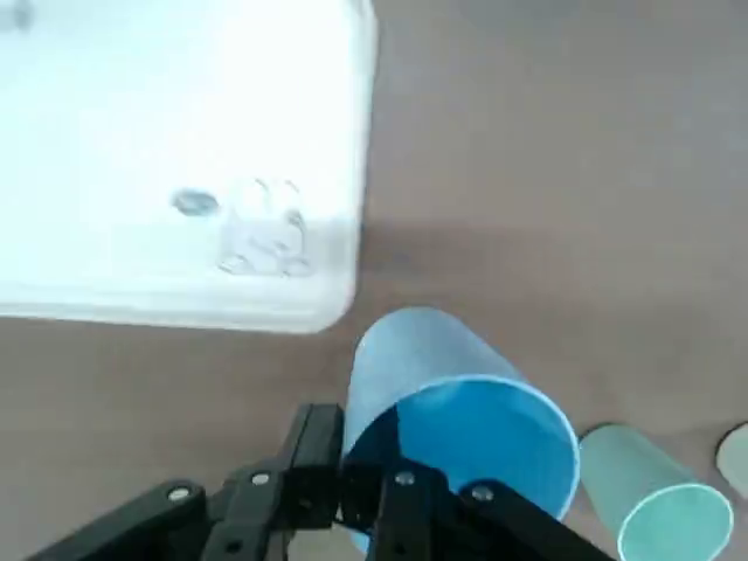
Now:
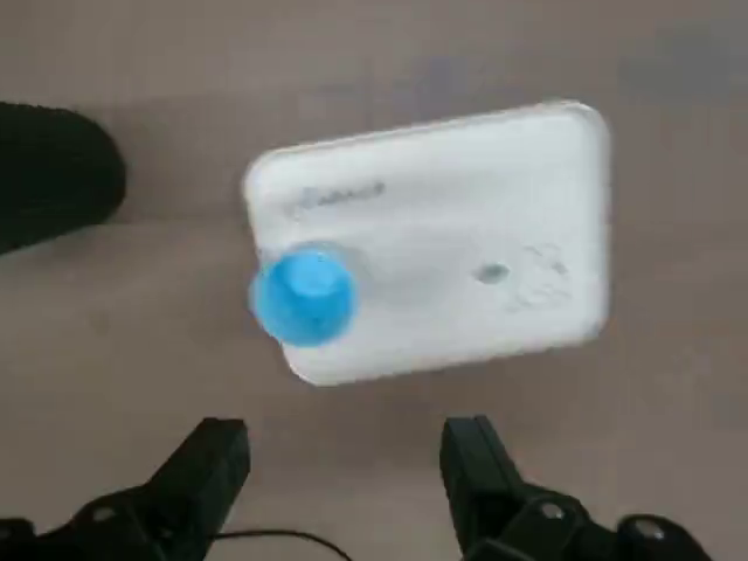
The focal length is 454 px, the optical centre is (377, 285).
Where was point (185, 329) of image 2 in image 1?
out of view
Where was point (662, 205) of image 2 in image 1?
[454, 166]
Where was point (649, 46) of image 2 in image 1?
out of view
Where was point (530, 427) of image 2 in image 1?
[236, 445]
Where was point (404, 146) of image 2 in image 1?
out of view
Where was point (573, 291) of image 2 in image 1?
[314, 261]
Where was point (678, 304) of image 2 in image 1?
[462, 317]
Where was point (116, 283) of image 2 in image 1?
out of view
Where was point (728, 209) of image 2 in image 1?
[543, 199]
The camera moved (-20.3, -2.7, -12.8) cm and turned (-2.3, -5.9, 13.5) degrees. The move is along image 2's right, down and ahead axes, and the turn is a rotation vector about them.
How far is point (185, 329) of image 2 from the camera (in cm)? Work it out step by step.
Match in image 1: out of view, so can't triangulate
Estimated depth ≈ 42.3 cm
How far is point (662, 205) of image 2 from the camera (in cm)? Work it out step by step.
Match in image 1: (454, 166)
Lens distortion: small
With the camera's turn undone = (454, 166) rotated by (2.3, 5.9, -13.5) degrees = (471, 123)
Shift in x = 471 − 662 = -191 px
Pixels from centre = 471 − 377 = 94 px
Depth = (focal length × move right − pixels from centre × move ahead) ÷ shift = (454 × (-20.3) − 94 × (-12.8)) ÷ (-191) = (-9216.2 − (-1203.2)) ÷ (-191) = -8013 ÷ (-191) = 42.0 cm
